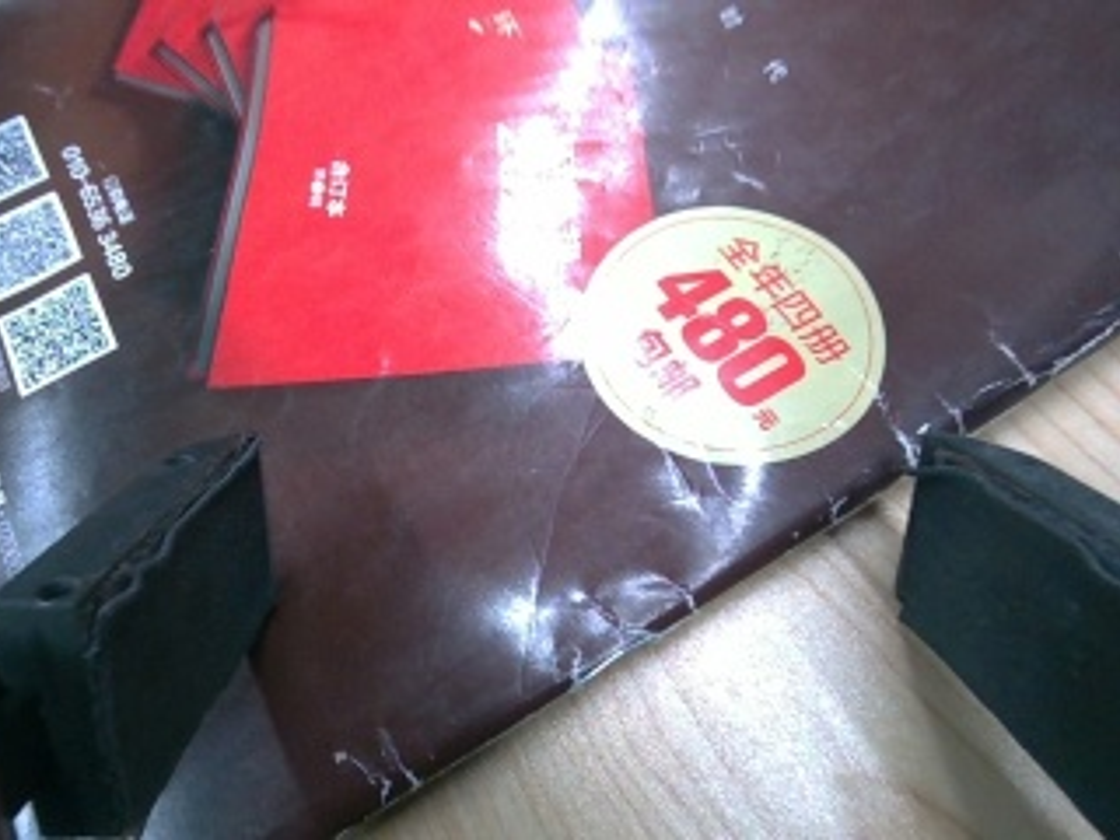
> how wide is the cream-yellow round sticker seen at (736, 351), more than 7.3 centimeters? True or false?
False
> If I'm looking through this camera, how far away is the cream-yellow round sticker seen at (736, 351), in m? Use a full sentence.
In this image, the depth of the cream-yellow round sticker seen at (736, 351) is roughly 0.096 meters.
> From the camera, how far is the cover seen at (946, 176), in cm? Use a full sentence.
In camera coordinates, the cover seen at (946, 176) has a depth of 10.5 centimeters.
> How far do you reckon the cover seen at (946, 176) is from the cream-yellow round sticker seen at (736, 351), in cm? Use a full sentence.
Between the cover seen at (946, 176) and the cream-yellow round sticker seen at (736, 351), the distance is 4.1 centimeters.
